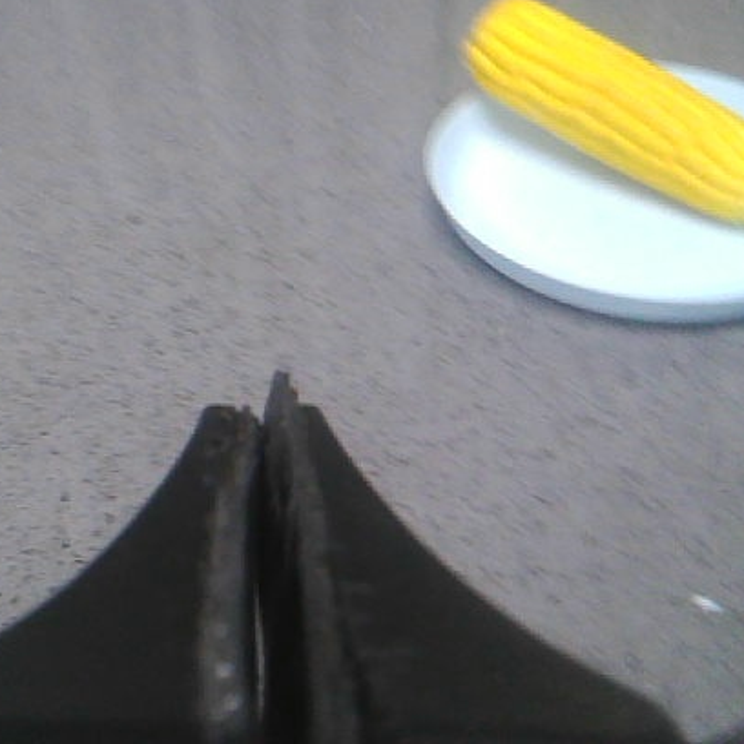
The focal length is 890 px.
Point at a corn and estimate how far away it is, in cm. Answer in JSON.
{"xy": [549, 68], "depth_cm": 41.9}
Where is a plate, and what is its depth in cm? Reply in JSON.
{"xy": [582, 234], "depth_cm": 39.9}
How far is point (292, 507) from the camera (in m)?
0.094
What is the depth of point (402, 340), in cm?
36.5
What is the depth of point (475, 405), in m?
0.334
